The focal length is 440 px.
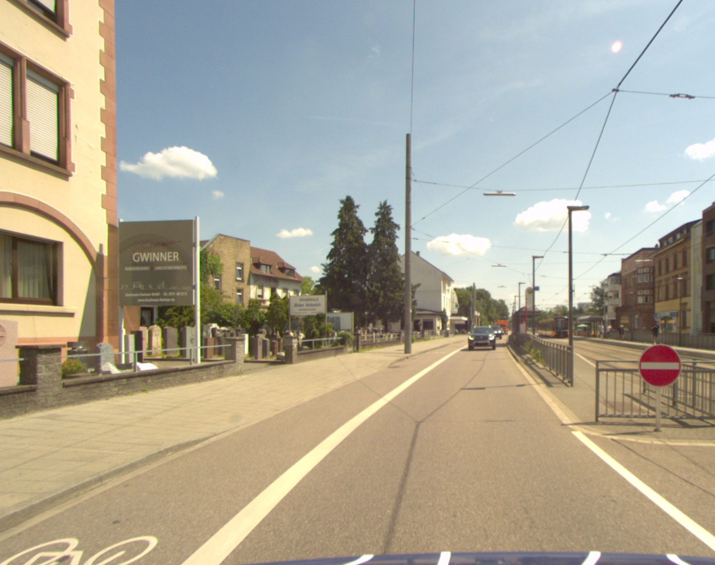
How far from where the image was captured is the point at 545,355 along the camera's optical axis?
14.1 metres

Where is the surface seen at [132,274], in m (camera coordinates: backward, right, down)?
(-12.96, -5.56, -0.11)

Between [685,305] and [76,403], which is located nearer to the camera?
[76,403]

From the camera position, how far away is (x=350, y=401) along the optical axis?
1003 cm

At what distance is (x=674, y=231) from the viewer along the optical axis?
52246mm

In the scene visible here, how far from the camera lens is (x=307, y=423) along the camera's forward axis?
7.96m

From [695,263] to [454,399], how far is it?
170 ft

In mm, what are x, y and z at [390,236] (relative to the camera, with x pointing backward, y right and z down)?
(-50930, 4259, -5017)

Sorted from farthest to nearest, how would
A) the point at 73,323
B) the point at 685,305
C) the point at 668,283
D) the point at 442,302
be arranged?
the point at 442,302 > the point at 668,283 > the point at 685,305 > the point at 73,323

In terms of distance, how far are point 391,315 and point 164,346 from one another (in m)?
30.4

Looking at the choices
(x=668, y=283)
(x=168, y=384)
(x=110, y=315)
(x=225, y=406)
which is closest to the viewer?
(x=225, y=406)

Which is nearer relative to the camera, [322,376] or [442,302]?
[322,376]

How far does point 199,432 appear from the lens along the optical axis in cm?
751

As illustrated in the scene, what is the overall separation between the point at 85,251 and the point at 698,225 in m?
56.1

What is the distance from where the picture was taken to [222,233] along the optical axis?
55.4 meters

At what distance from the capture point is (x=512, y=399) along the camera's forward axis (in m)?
8.99

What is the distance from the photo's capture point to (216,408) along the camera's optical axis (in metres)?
9.35

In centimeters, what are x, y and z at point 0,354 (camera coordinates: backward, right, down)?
(-846, -564, 125)

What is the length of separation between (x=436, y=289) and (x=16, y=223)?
61614 millimetres

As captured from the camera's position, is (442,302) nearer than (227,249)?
No

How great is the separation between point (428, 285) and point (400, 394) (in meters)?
60.7

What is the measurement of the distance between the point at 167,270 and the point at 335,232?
136 ft

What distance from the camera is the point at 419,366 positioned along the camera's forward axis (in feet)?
59.2
